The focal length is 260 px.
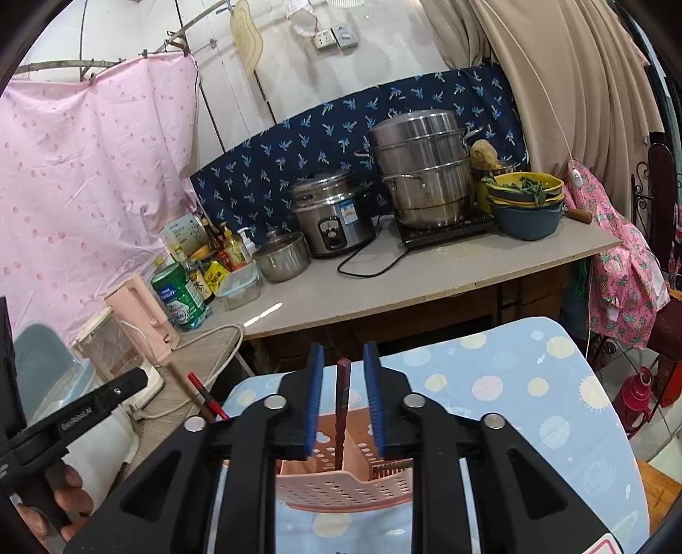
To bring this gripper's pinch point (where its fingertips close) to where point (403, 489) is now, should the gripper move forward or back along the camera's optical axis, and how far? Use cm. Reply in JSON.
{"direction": "forward", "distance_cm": 8.6}

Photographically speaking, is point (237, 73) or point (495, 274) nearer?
point (495, 274)

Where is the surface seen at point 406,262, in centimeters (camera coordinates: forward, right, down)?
(68.3, 16.8, -6.2)

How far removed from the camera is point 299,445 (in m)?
0.062

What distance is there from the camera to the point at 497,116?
27.54 inches

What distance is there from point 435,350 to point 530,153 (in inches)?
33.84

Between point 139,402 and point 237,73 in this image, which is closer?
point 139,402

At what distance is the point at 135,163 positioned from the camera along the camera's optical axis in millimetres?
697

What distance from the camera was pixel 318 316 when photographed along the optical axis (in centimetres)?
59.8

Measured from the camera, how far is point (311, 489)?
19.9 centimetres

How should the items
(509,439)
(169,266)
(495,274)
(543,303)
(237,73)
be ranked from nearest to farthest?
(509,439) → (495,274) → (543,303) → (169,266) → (237,73)

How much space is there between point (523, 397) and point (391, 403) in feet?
1.105

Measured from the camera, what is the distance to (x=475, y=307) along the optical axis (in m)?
0.667

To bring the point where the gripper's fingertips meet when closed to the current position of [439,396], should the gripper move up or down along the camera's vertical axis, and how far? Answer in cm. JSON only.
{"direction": "down", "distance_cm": 12.7}

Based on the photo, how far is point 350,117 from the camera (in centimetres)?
85.3

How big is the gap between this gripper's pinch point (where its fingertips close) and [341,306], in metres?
0.477

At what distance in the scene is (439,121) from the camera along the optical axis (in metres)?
0.543

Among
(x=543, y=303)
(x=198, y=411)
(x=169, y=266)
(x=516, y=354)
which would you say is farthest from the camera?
(x=169, y=266)

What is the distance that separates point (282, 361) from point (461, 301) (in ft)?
1.929

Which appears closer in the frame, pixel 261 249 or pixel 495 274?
pixel 495 274

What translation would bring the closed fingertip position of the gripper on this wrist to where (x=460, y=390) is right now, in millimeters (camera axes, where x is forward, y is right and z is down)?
(215, 175, 118)

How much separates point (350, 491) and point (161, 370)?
23.76 inches

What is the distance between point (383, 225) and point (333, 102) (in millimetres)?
532

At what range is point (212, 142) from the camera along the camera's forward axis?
1022mm

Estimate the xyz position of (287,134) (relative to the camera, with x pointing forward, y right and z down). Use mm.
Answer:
(902, -218, -600)

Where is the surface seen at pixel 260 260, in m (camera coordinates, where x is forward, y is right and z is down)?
(0.813, -0.262, -0.084)

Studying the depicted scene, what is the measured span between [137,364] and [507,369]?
78.2 cm
